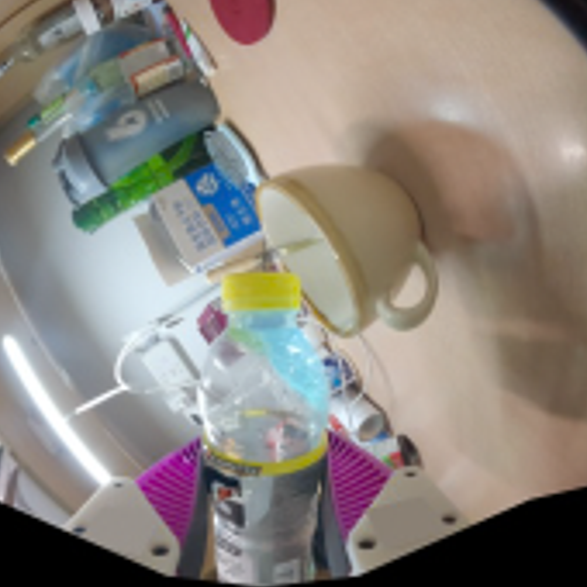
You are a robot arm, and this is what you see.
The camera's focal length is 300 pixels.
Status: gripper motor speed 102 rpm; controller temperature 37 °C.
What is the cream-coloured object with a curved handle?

It is a cup.

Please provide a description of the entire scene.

A gripper with purple ribbed fingers holds a clear plastic bottle with a yellow cap above a pale tabletop. A cream cup with a handle stands just beyond the bottle. Assorted items, including a blue and white box, a grey bottle and a bright green package, are crowded along the left side.

Please tell me the depth of the yellow cap at (x=264, y=291) as seen from the camera. A rough figure will do.

About 107 mm.

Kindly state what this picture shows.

The picture shows a gripper holding a transparent bottle near a cream cup on a cluttered, pale tabletop.

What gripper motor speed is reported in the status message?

The reported gripper motor speed is 102 rpm.

What is the depth value of the cream ceramic cup at (x=350, y=239)? A rough figure will do.

About 126 mm.

